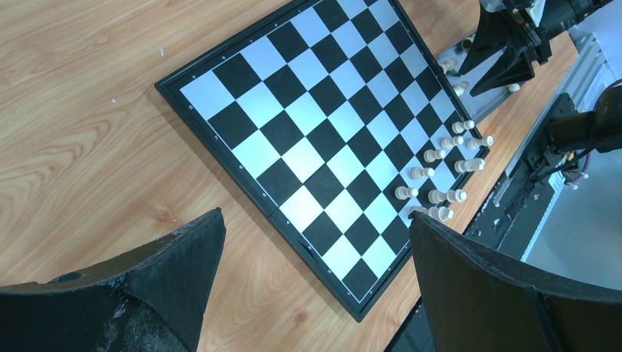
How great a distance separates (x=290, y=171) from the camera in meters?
0.335

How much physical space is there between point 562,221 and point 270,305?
552mm

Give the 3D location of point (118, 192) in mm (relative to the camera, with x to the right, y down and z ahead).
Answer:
(-169, 14, 287)

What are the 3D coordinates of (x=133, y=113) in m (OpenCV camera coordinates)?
(-0.161, -0.057, 0.298)

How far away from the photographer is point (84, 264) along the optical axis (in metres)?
0.272

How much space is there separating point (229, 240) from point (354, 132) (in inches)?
7.10

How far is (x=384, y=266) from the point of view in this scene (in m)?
0.373

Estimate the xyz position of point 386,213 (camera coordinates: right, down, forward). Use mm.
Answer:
(89, 45, 381)

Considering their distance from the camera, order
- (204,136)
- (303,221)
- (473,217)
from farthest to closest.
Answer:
(473,217)
(303,221)
(204,136)

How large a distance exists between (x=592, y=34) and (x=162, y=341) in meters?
0.962

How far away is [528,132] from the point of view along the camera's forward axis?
556 millimetres

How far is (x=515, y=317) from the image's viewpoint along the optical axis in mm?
68

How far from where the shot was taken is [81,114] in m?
0.281

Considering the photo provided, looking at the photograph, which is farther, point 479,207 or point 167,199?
point 479,207

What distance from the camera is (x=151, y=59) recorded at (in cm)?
30.8

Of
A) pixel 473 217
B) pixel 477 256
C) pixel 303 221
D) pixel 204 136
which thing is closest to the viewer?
pixel 477 256

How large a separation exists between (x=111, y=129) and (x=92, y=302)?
0.271 meters

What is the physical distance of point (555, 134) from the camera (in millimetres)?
552

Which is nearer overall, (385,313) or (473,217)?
(385,313)

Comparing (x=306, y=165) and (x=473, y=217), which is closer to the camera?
(x=306, y=165)

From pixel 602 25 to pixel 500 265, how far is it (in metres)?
0.893

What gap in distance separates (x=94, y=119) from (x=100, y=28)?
0.084 m

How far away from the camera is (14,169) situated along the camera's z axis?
0.259 m
